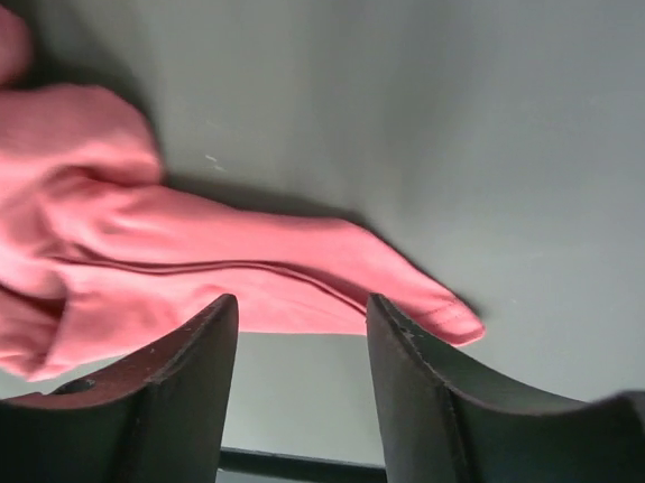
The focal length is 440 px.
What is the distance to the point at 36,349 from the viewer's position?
218 mm

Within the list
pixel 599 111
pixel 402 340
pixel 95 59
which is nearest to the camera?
pixel 402 340

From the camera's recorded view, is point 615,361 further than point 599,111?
Yes

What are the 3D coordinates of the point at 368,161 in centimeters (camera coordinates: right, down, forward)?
(1.6, -2.8, 15.6)

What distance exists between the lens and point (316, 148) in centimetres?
15.7

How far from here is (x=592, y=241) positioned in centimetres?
15.4

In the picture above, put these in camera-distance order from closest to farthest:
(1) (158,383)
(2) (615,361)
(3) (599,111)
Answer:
(1) (158,383)
(3) (599,111)
(2) (615,361)

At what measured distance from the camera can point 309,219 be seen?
0.176 m

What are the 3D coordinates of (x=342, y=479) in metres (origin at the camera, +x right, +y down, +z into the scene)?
(0.015, 0.182, 0.334)

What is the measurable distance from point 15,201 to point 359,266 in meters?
0.135

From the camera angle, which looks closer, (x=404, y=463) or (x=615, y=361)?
(x=404, y=463)

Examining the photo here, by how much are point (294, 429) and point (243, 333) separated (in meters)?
0.099

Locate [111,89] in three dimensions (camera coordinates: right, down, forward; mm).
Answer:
(-79, -57, 161)

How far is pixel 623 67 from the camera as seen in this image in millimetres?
119

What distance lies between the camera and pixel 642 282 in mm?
160

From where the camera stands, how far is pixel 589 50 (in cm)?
11.9

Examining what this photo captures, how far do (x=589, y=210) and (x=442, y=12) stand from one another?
0.265ft

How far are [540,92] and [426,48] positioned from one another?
35mm

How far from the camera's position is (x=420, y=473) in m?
0.081

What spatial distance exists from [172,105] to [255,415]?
0.217m

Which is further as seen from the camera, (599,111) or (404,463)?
(599,111)

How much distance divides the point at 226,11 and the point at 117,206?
3.49 inches

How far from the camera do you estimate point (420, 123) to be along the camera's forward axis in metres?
0.143
